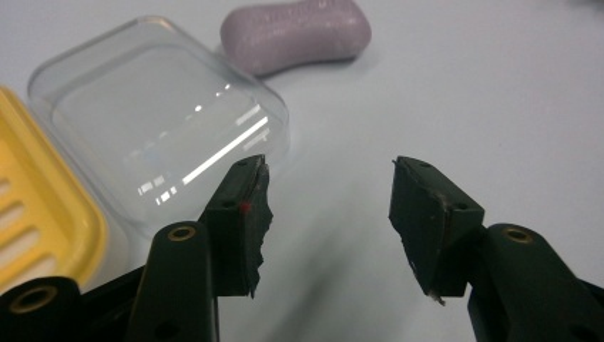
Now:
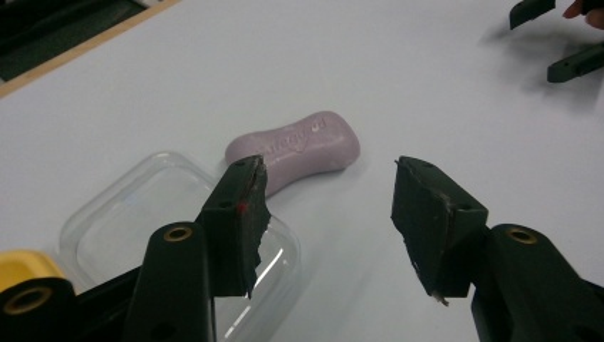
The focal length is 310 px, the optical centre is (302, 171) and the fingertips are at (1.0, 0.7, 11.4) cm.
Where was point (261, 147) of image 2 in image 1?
[259, 16]
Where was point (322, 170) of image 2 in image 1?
[328, 56]
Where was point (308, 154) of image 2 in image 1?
[311, 30]
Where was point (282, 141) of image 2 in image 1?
[283, 13]
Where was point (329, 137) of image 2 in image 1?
[338, 13]
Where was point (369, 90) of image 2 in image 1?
out of view
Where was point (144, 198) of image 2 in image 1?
[131, 70]
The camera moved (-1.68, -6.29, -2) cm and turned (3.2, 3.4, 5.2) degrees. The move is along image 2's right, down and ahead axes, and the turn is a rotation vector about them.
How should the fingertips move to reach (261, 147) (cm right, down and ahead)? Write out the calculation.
In image 1: (259, 16)
Lens distortion: small
Corrected for the turn = (259, 16) rotated by (-3.2, -3.4, -5.2) degrees = (228, 41)
Disparity in y = 41 − 147 = -106 px
Pixels from centre = 41 − 171 = -130 px
Depth = (focal length × move down − pixels from centre × move ahead) ÷ disparity = (310 × (-6.29) − (-130) × (-2)) ÷ (-106) = (-1949.9 − 260) ÷ (-106) = -2209.9 ÷ (-106) = 20.8 cm
Right of the camera = (x − centre x) × depth ÷ focal length = (261 − 302) × 20.8 ÷ 310 = -2.8 cm
Down from the camera = (y − centre y) × depth ÷ focal length = (147 − 171) × 20.8 ÷ 310 = -1.6 cm
From the fingertips = (right, down, depth) − fingertips = (-2.8, -1.6, 20.8) − (1.0, 0.7, 11.4) = (-3.8, -2.3, 9.4) cm
Would closing now pinch that exact spot? no
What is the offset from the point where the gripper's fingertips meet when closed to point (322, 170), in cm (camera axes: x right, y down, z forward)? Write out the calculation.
In image 1: (328, 56)
Lens distortion: small
Corrected for the turn = (328, 56) rotated by (-3.2, -3.4, -5.2) degrees = (300, 75)
Disparity in y = 75 − 170 = -95 px
Pixels from centre = 75 − 171 = -96 px
Depth = (focal length × move down − pixels from centre × move ahead) ÷ disparity = (310 × (-6.29) − (-96) × (-2)) ÷ (-95) = (-1949.9 − 192) ÷ (-95) = -2141.9 ÷ (-95) = 22.5 cm
Right of the camera = (x − centre x) × depth ÷ focal length = (322 − 302) × 22.5 ÷ 310 = 1.5 cm
Down from the camera = (y − centre y) × depth ÷ focal length = (170 − 171) × 22.5 ÷ 310 = -0.1 cm
From the fingertips = (right, down, depth) − fingertips = (1.5, -0.1, 22.5) − (1.0, 0.7, 11.4) = (0.5, -0.8, 11.1) cm
Would closing now pinch that exact spot? no
